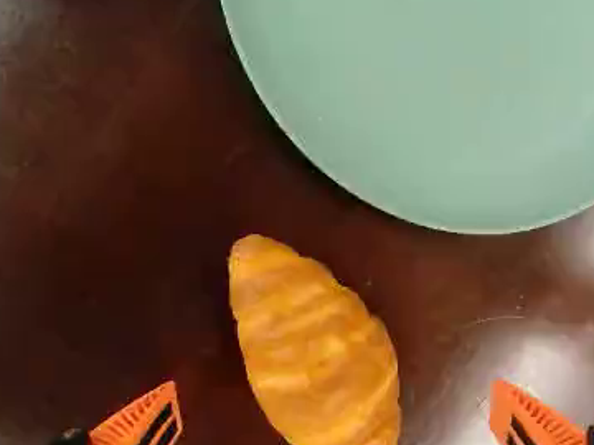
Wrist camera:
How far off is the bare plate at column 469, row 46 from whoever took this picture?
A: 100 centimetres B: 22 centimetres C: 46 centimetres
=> B
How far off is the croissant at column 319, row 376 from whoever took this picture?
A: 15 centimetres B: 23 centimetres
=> A
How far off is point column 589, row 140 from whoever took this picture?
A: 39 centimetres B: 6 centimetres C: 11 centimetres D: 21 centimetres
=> D
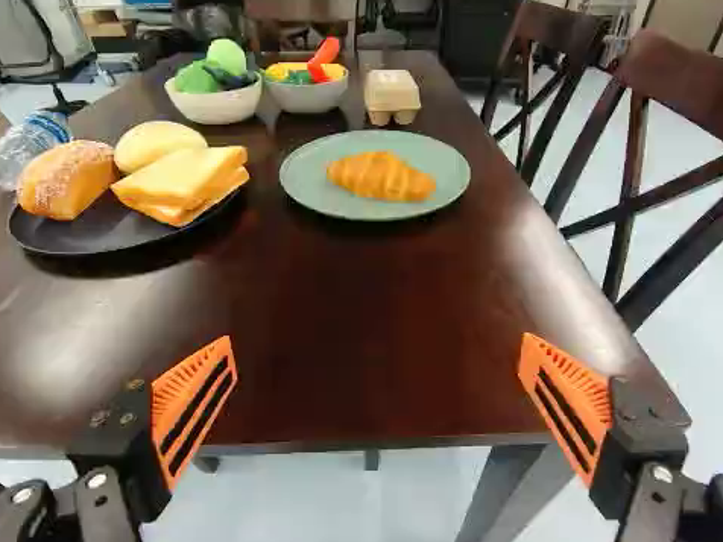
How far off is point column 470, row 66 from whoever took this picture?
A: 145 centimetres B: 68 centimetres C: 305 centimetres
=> C
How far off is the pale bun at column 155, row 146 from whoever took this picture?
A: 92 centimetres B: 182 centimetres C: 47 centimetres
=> C
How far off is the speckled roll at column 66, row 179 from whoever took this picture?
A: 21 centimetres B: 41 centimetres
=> B
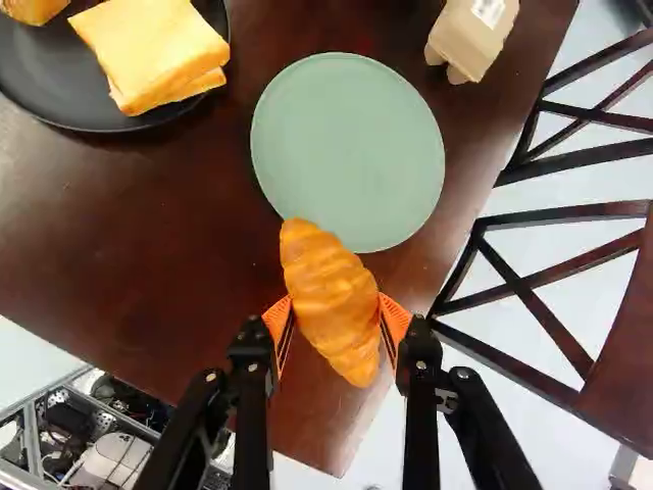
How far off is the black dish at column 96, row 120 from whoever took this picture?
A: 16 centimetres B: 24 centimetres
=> B
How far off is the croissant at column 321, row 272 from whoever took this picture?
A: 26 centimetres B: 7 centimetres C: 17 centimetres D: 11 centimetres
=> C
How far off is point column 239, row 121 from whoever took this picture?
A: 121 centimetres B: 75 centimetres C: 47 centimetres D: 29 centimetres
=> D
